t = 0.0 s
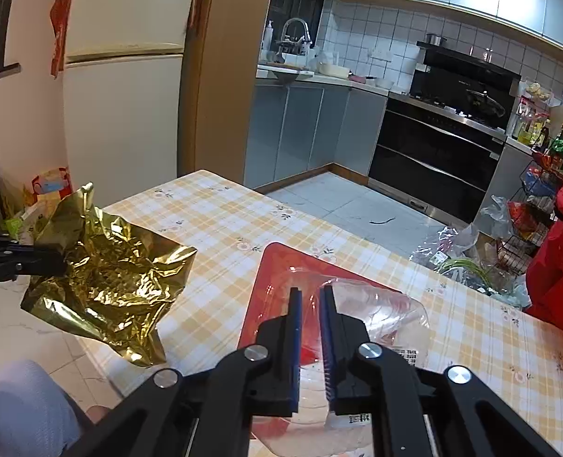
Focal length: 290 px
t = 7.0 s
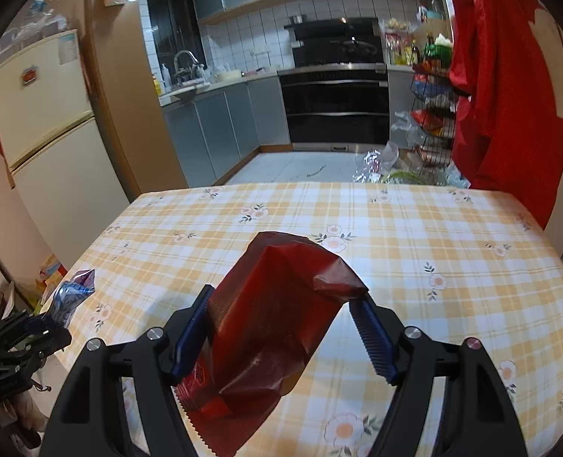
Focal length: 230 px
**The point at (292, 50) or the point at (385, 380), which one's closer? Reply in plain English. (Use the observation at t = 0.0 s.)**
The point at (385, 380) is closest.

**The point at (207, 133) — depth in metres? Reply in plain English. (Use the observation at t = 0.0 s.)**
1.16 m from the camera.

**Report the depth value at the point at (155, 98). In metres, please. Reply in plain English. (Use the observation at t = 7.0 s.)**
It's roughly 0.91 m from the lens.

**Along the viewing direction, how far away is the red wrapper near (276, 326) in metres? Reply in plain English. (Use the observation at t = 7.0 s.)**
The depth is 0.10 m.

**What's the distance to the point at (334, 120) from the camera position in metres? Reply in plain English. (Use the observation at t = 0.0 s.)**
I'd estimate 2.04 m.

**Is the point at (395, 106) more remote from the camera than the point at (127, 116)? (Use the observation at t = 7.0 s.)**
yes

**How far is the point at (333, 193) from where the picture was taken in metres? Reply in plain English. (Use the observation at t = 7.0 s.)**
Close to 0.49 m.

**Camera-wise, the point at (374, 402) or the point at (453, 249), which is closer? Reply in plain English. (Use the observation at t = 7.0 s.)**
Going with the point at (374, 402).

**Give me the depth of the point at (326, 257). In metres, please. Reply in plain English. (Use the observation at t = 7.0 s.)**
0.11 m.

